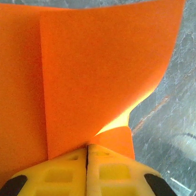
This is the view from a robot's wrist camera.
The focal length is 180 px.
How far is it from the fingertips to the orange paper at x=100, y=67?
1.8 inches

